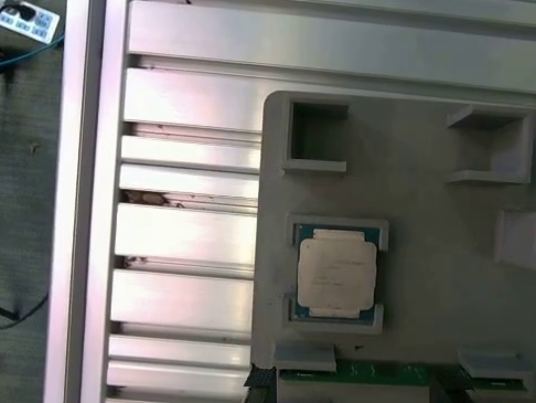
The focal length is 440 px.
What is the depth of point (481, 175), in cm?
21.8
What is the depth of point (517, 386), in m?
0.240
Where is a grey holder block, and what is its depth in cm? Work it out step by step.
Position in the image: (496, 135)
Edges: (488, 182), (490, 107)
Apparent span = sqrt((490 - 488)^2 + (182 - 107)^2) = 75 px
Physical span ≈ 3.8 cm
Distance from the camera = focal length * physical span / apparent span = 440 * 3.8 / 75 = 22.3 cm
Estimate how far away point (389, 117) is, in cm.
25.4
